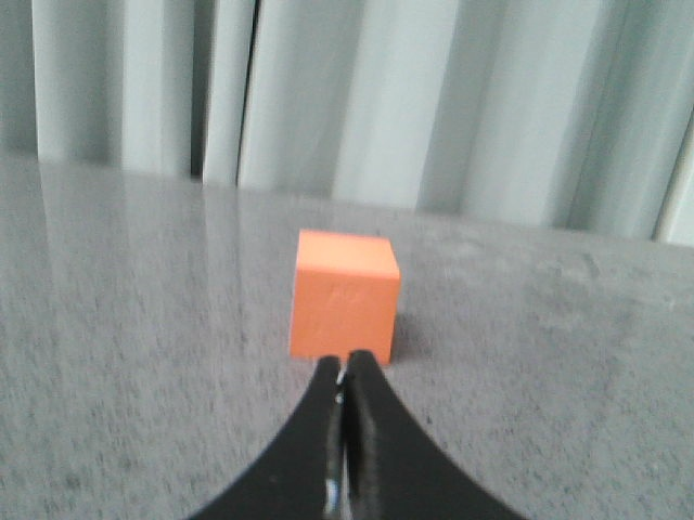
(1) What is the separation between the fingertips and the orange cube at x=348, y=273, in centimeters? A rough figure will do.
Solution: I'd put it at 19 cm.
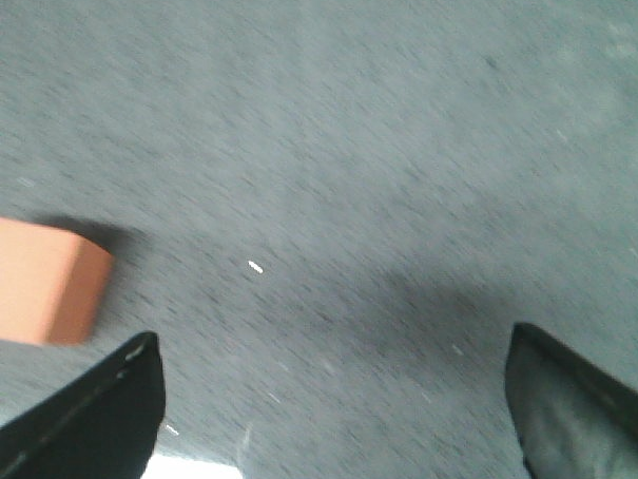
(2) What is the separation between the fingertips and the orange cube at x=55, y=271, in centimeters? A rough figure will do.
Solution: I'd put it at 21 cm.
